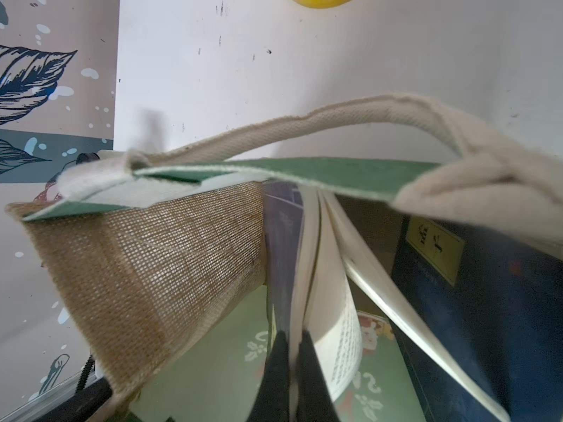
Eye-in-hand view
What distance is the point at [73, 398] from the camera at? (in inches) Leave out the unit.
4.6

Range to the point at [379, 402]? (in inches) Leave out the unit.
7.2

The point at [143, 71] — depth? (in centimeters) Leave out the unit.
41.6

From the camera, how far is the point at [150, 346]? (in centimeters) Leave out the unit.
13.4

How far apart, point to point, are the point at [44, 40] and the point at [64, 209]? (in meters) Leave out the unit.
0.486

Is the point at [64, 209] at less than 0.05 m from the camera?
No.

